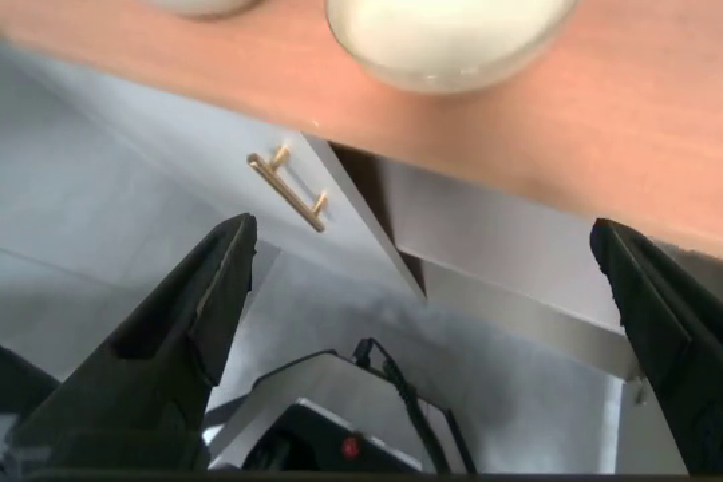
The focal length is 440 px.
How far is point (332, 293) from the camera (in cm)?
105.9
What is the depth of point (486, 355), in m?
0.916
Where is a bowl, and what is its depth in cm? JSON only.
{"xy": [433, 46], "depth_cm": 27.4}
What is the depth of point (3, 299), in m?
0.575
